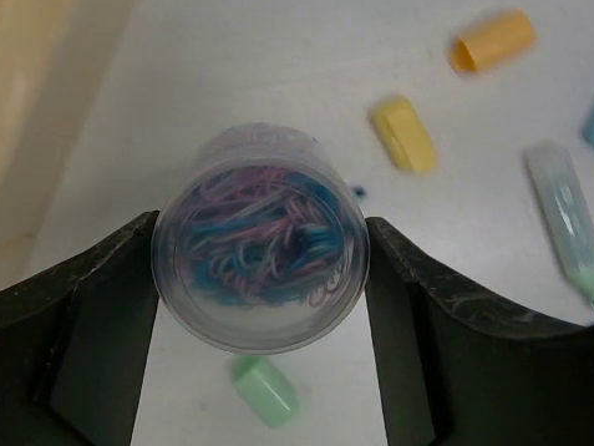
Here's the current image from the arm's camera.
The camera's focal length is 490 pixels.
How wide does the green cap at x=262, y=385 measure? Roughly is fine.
Around 26 mm.
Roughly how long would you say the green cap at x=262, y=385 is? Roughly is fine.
Around 46 mm.
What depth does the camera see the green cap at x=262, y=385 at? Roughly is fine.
Around 290 mm.
